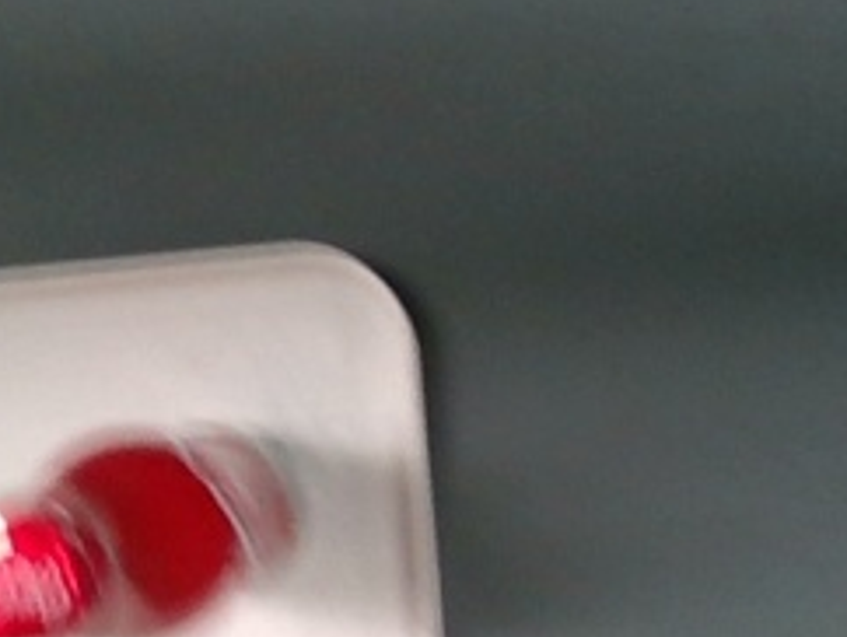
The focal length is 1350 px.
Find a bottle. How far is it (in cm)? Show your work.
Pixel: (145, 526)
Opposite edges: (70, 455), (158, 631)
Apparent size = sqrt((158 - 70)**2 + (631 - 455)**2) = 197 px
Real size ~ 4.9 cm
Distance = focal length * real size / apparent size = 1350 * 4.9 / 197 = 33.6 cm
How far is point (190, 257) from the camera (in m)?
0.430
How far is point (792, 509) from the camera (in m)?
0.414
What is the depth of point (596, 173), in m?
0.423
